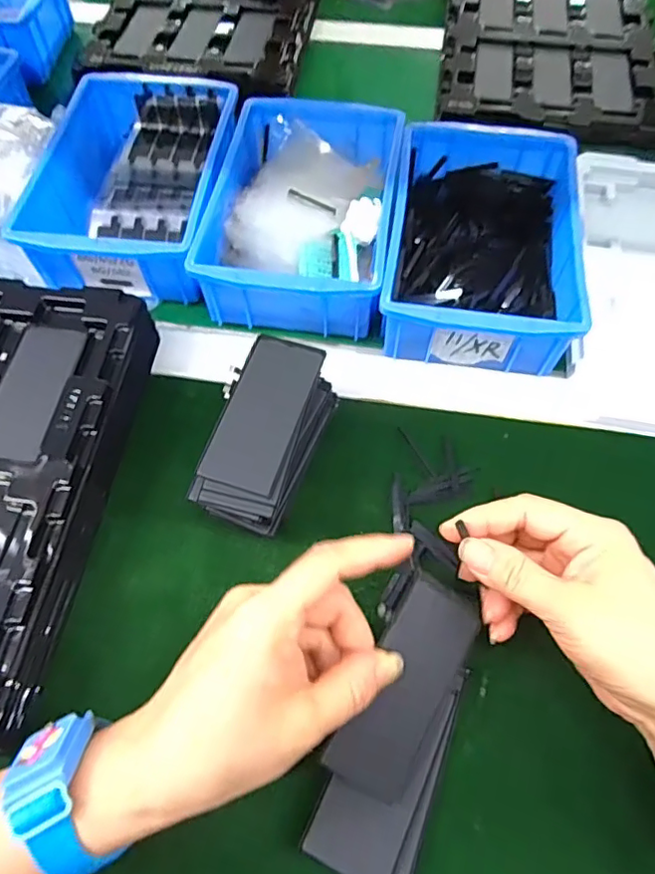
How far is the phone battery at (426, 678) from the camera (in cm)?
27.1
